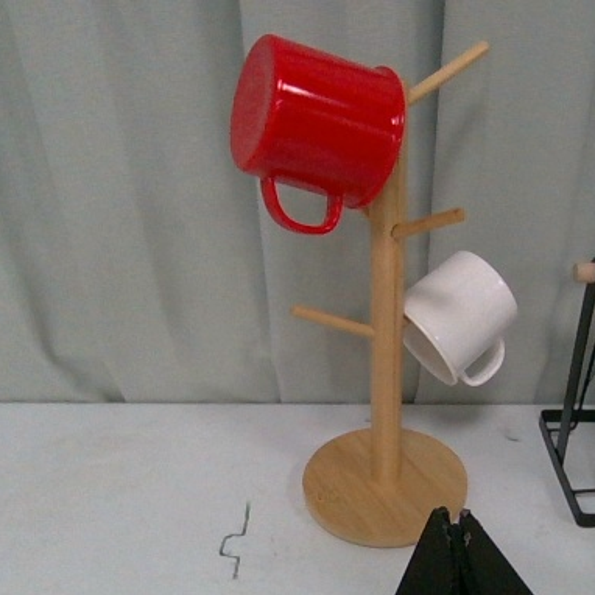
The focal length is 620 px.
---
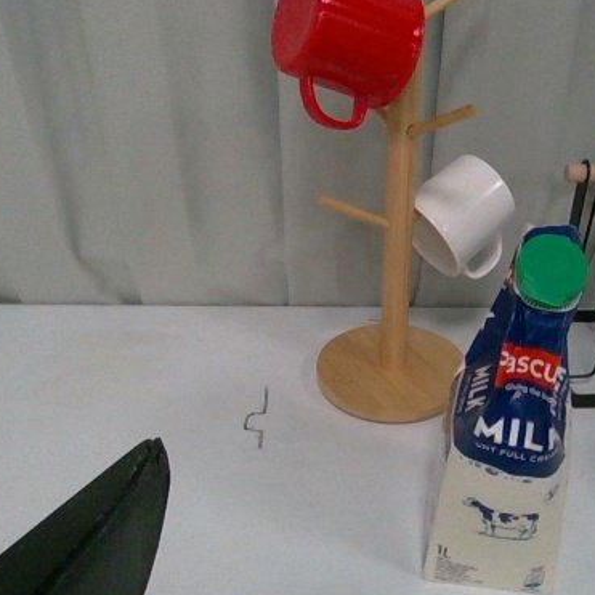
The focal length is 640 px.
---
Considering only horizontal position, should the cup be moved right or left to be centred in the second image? left
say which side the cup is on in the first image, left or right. right
